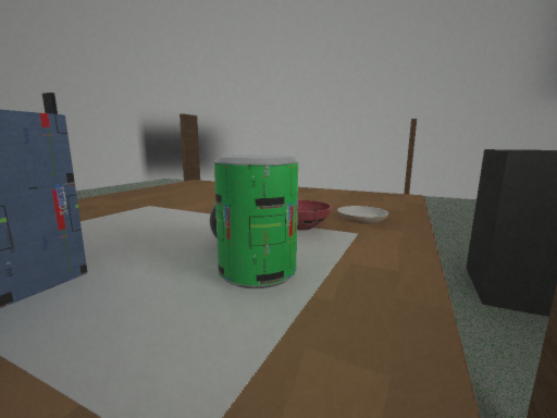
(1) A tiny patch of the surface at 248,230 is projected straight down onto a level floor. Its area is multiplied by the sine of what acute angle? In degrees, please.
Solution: About 0 degrees
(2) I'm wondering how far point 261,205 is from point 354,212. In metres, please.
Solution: About 0.321 m
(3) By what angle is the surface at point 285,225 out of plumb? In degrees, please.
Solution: About 0 degrees
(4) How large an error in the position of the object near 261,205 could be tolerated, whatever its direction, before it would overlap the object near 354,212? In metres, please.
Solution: About 0.186 m
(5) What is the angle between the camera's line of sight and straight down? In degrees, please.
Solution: About 77 degrees
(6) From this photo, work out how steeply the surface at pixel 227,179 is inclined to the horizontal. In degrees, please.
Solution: About 90 degrees
